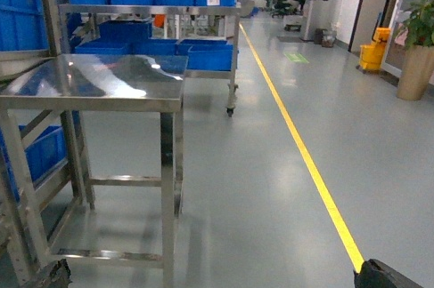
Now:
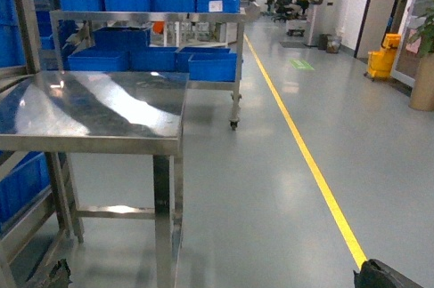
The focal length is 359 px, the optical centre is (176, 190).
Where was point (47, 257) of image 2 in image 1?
[64, 218]
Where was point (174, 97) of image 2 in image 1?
[175, 74]
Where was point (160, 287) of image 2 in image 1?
[165, 227]
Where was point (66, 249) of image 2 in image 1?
[79, 214]
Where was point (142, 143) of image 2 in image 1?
[151, 103]
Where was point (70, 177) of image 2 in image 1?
[84, 148]
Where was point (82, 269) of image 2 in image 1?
[94, 230]
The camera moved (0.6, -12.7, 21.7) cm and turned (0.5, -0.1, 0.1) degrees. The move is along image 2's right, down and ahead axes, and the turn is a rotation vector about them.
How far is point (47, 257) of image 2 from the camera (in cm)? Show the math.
Match in image 1: (64, 218)
Lens distortion: small
Corrected for the turn = (64, 218) rotated by (-0.5, 0.1, -0.1) degrees = (65, 221)
Disparity in y = 221 − 257 = -36 px
Pixels from centre = 221 − 190 = 31 px
Depth = (focal length × move down − pixels from centre × move ahead) / disparity = (359 × (-12.7) − 31 × 21.7) / (-36) = (-4559.3 − 672.7) / (-36) = -5232 / (-36) = 145.3 cm
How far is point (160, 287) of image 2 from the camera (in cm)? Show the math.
Match in image 1: (165, 227)
Lens distortion: small
Corrected for the turn = (165, 227) rotated by (-0.5, 0.1, -0.1) degrees = (166, 230)
Disparity in y = 230 − 287 = -57 px
Pixels from centre = 230 − 190 = 40 px
Depth = (focal length × move down − pixels from centre × move ahead) / disparity = (359 × (-12.7) − 40 × 21.7) / (-57) = (-4559.3 − 868) / (-57) = -5427.3 / (-57) = 95.2 cm
